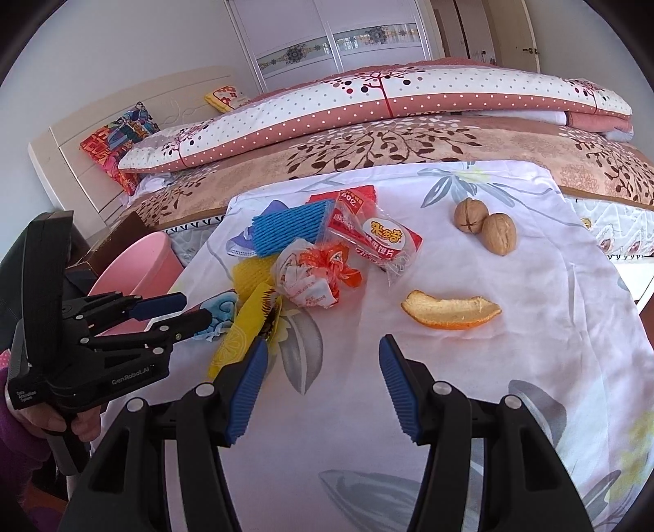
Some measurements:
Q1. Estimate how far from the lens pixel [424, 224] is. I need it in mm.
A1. About 238 mm.

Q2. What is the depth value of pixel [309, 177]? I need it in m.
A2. About 0.367 m.

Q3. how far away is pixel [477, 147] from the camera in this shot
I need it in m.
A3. About 0.317 m.

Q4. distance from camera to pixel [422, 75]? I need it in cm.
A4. About 39.3 cm.

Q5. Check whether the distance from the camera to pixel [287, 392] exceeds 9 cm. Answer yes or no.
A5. Yes.

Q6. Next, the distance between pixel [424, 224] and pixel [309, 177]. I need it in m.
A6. About 0.206 m.

